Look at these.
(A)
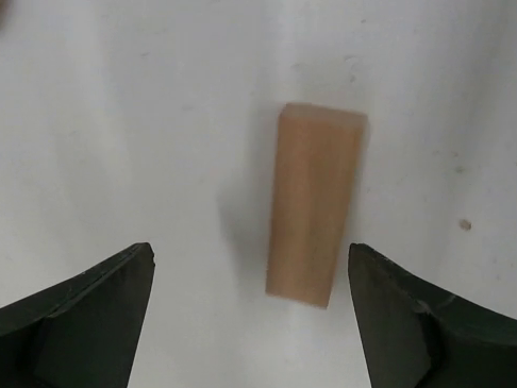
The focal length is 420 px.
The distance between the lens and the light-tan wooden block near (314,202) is 17 cm.
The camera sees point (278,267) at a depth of 19 cm.
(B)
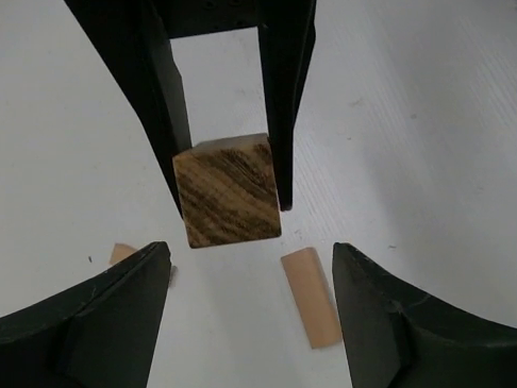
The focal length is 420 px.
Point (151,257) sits 13 cm from the camera.
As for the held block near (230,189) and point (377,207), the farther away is point (377,207).
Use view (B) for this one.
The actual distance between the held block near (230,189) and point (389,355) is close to 7 cm.
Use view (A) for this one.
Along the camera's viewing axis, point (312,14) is 14 cm out.
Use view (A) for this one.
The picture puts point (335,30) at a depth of 14 cm.
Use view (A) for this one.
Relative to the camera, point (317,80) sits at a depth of 15 cm.
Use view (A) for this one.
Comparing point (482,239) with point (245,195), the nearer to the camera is point (482,239).
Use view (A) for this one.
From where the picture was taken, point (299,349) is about 23 cm away.
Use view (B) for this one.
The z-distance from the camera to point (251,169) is 13 cm.
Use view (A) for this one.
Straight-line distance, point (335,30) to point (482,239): 10 cm.
